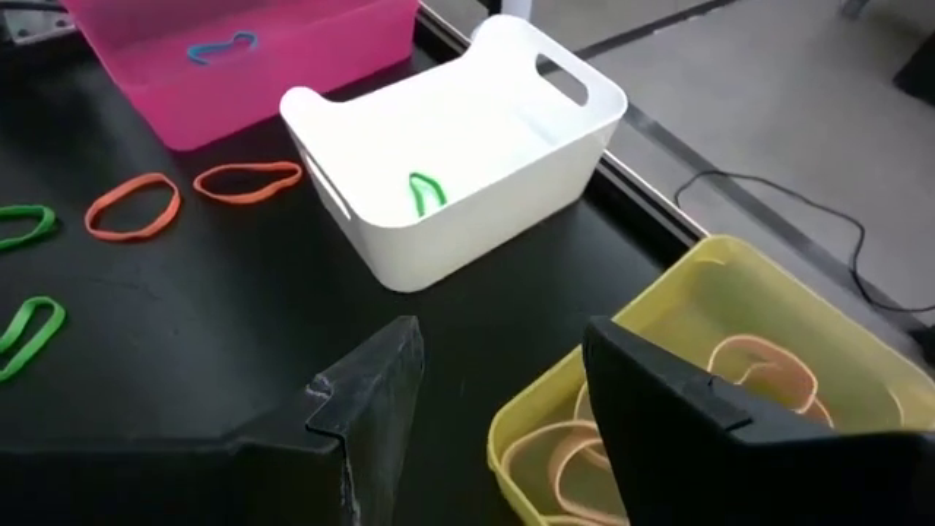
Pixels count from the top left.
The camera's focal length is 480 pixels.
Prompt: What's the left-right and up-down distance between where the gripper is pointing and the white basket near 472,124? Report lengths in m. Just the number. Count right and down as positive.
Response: [-0.006, -0.023]

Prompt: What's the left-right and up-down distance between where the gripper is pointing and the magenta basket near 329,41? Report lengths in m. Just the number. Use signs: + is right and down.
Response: [-0.124, -0.087]

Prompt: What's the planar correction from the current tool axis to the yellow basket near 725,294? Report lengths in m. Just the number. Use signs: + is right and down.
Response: [+0.142, +0.061]

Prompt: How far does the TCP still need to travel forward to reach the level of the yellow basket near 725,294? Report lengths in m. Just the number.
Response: 0.157

